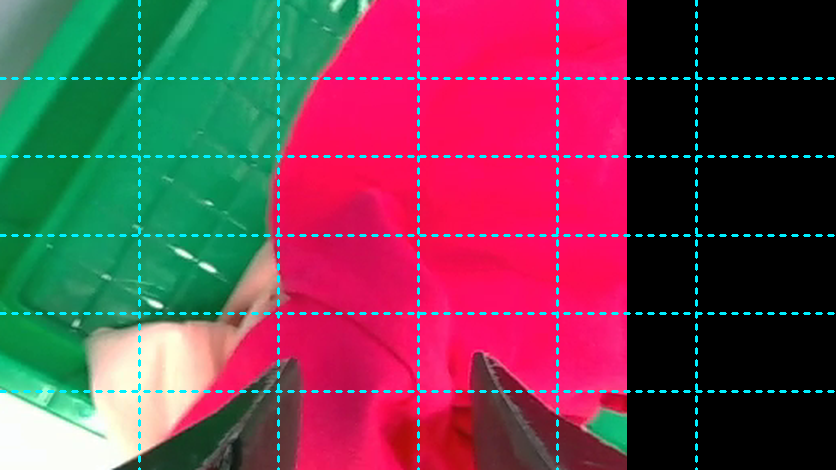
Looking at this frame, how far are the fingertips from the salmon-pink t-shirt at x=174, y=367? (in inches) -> around 4 in
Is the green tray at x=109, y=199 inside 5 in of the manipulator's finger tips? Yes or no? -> no
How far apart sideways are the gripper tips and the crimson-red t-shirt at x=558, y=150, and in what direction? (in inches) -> right: 3 in
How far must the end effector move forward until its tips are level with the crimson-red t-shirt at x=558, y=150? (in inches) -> around 5 in
